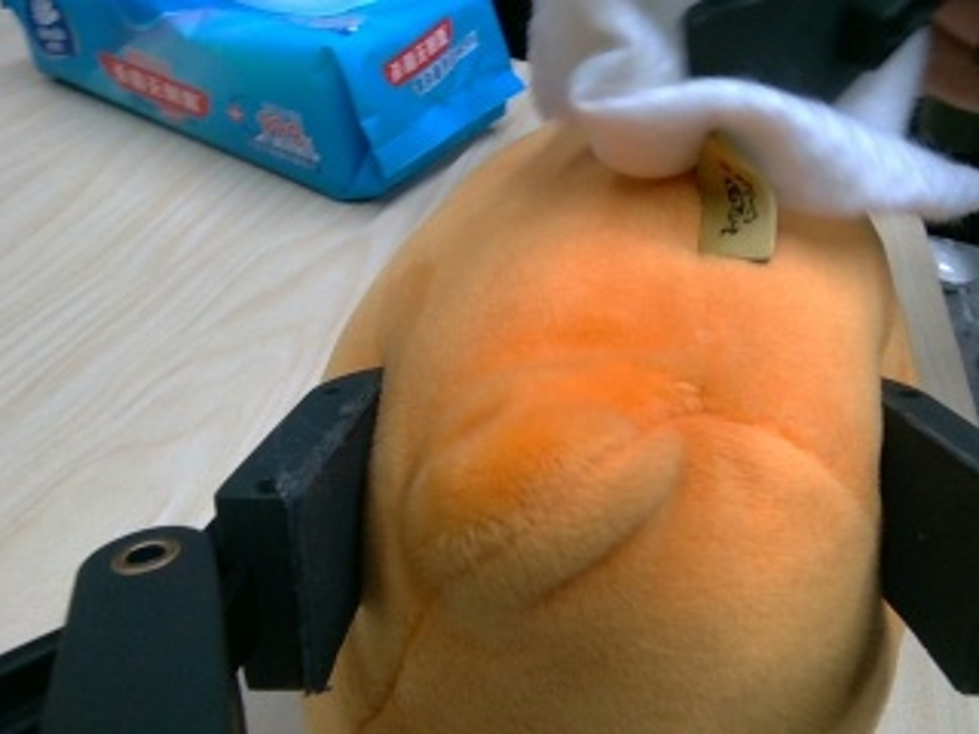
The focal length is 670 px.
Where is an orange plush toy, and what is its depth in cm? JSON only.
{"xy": [622, 353], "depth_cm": 6.9}
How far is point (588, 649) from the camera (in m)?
0.07
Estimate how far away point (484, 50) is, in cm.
30.5
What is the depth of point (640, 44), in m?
0.07
